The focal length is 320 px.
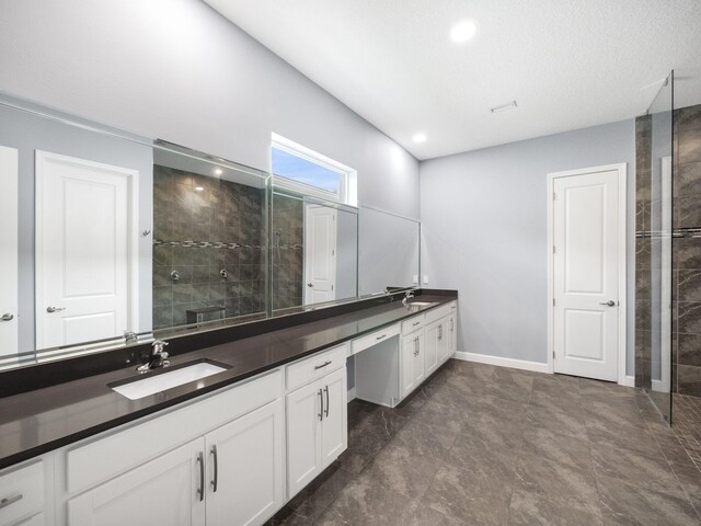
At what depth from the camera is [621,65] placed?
2.38 meters

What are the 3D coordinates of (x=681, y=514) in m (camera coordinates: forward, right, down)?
(1.65, 1.70, 1.29)

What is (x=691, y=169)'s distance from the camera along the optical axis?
3.05 meters

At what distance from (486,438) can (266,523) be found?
1.61m

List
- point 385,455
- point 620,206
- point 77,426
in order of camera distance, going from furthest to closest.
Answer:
point 620,206
point 385,455
point 77,426

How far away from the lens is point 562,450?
7.30 ft

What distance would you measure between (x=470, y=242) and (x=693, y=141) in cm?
223

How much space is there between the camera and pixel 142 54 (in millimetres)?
1567

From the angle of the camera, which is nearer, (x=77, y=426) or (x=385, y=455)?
(x=77, y=426)

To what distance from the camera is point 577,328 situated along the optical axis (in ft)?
11.8

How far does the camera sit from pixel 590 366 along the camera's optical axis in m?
3.54

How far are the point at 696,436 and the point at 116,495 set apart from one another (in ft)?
11.8

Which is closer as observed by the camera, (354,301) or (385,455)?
(385,455)

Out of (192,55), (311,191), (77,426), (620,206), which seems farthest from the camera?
(620,206)

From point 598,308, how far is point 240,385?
382 centimetres

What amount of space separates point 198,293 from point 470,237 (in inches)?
137

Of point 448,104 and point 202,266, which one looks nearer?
point 202,266

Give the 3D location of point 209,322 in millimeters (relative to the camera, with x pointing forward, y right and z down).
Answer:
(1857, -812, 344)

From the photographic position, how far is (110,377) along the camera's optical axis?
4.36 feet

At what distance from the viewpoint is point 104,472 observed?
958 millimetres

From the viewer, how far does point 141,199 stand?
1.54 meters

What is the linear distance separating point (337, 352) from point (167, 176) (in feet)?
4.44

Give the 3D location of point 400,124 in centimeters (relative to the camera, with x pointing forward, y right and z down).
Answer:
(340, 53, -146)
